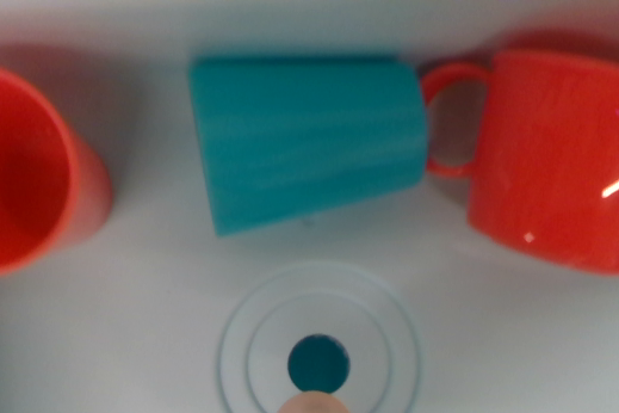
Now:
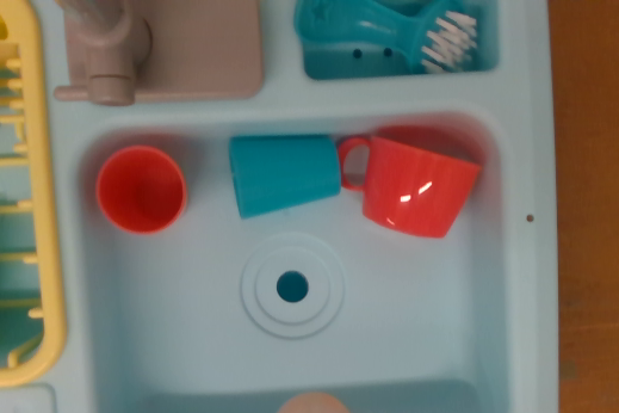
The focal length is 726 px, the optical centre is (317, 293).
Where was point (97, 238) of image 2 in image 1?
out of view
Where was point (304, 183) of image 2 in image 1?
[349, 157]
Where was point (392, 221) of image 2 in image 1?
[537, 240]
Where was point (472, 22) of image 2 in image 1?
out of view
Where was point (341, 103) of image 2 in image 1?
out of view
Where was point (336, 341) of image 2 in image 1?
out of view
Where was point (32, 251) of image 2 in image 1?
out of view
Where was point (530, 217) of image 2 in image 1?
out of view
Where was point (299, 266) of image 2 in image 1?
[333, 328]
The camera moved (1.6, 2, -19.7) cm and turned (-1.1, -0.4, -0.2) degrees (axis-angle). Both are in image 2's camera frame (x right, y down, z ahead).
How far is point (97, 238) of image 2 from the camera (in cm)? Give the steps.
In image 1: out of view, so can't triangulate
Estimated depth ≈ 35.7 cm
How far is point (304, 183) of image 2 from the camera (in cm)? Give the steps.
In image 1: (349, 157)
Lens distortion: small
With the camera's turn undone = (349, 157) rotated by (1.1, 0.4, 0.2) degrees = (355, 143)
Disparity in x = 355 - 304 = 51 px
Pixels from centre = 355 - 317 = 38 px
Depth = (focal length · move right - pixels from centre · move ahead) / disparity = (726 · 1.6 - 38 · (-19.7)) / 51 = (1161.6 - (-748.6)) / 51 = 1910.2 / 51 = 37.5 cm
